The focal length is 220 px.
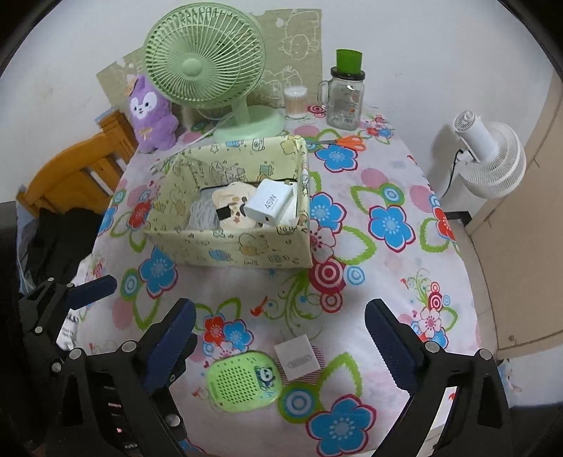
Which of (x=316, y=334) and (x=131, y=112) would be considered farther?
(x=131, y=112)

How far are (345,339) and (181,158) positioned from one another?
351mm

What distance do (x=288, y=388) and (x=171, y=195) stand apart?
0.985ft

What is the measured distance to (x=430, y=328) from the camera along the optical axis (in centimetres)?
22.8

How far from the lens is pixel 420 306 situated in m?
0.246

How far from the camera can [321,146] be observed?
16.35 inches

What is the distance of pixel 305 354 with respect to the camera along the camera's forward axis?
8.53 inches

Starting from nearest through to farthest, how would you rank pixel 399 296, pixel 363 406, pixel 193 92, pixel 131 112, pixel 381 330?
1. pixel 381 330
2. pixel 363 406
3. pixel 399 296
4. pixel 193 92
5. pixel 131 112

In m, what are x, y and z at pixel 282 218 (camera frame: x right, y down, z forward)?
(0.004, -0.031, 0.299)

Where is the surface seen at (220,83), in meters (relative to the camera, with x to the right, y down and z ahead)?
(-0.094, -0.251, 0.271)

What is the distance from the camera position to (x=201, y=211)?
32.1 centimetres

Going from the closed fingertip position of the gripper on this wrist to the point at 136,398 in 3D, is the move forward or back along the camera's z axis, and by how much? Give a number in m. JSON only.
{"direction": "back", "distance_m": 0.088}

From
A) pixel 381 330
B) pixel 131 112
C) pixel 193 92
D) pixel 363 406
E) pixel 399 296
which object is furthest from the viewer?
pixel 131 112

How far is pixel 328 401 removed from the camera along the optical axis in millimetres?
205

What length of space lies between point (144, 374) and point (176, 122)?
56.8cm

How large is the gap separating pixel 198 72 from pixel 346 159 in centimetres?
31.1

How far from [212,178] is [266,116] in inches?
9.37

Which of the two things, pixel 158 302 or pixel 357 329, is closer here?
pixel 357 329

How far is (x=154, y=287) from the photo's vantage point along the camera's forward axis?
0.299 metres

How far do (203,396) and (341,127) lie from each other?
56.8 cm

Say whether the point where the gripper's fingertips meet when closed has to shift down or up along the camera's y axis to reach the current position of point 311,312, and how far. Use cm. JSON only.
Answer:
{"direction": "down", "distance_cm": 5.5}

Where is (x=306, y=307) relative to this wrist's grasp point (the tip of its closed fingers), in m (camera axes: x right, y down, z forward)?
(0.033, 0.048, 0.138)

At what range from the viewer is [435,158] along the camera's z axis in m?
0.664

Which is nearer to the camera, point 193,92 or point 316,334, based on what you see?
point 316,334

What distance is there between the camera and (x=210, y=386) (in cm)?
21.8

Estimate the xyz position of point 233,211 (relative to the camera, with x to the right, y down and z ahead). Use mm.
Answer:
(-67, -42, 304)

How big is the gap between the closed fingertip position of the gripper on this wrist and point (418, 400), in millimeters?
97
